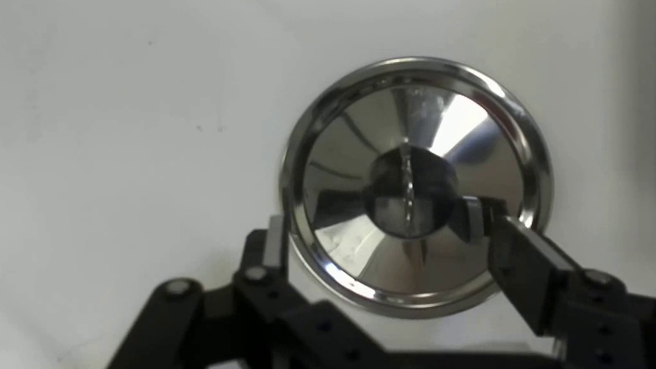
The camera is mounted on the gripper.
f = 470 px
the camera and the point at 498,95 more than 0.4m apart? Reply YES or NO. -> NO
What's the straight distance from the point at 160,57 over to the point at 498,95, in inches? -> As the crow flies, the point at 160,57 to the point at 498,95 is 5.5in.
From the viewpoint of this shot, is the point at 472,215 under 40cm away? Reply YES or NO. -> YES
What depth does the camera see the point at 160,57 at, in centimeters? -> The distance from the camera to the point at 160,57 is 20.0cm.
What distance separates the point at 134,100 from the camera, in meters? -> The distance from the camera to the point at 134,100 is 0.203m.
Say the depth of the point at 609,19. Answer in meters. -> The point at 609,19 appears at a camera distance of 0.175m.
